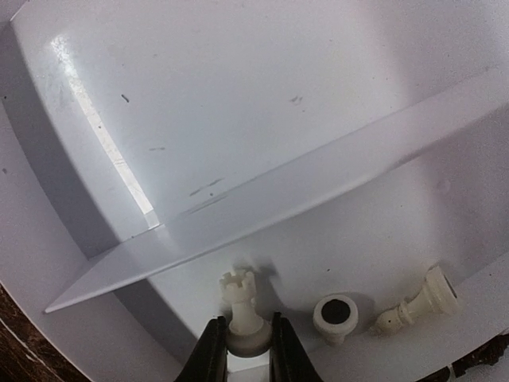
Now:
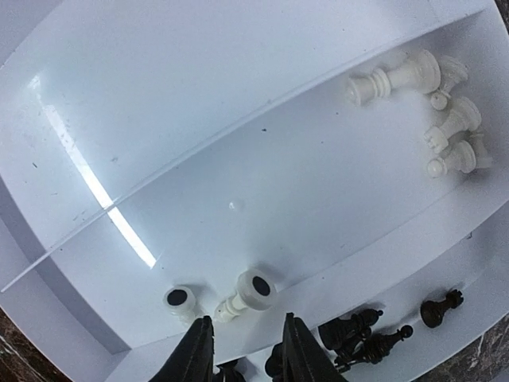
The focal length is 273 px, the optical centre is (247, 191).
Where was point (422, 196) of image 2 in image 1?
out of view
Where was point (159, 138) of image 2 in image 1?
[374, 81]
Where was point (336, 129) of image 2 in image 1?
out of view
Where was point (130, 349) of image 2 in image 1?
[229, 373]
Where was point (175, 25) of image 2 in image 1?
out of view
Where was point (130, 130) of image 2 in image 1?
[332, 60]
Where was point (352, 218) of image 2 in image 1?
out of view
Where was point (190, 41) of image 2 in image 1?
out of view
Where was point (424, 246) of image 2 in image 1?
out of view
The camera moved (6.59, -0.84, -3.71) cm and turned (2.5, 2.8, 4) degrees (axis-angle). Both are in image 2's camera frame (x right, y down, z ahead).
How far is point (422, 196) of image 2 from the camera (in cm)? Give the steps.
Same point in image 1: out of view, so can't triangulate
Depth ≈ 11.3 cm
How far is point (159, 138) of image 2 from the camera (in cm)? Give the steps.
Same point in image 1: (374, 81)
Lens distortion: too large to triangulate
Depth ≈ 10.6 cm
